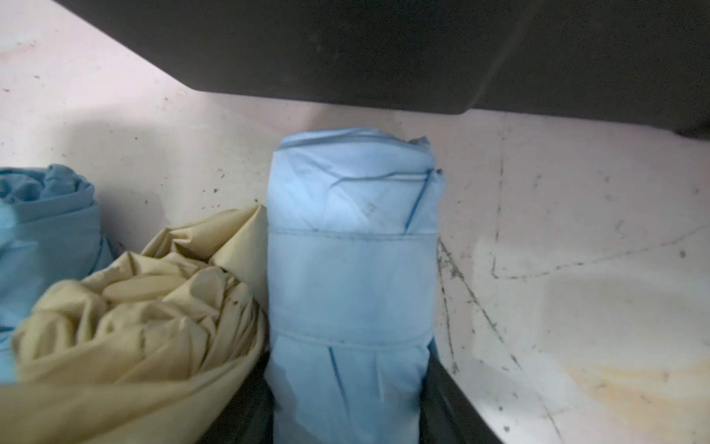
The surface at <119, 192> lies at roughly 13.2 cm from the camera.
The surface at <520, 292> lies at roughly 10.6 cm from the camera.
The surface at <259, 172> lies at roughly 12.2 cm from the camera.
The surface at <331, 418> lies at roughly 7.2 cm from the camera.
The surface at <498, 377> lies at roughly 10.6 cm from the camera.
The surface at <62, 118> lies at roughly 13.8 cm from the camera.
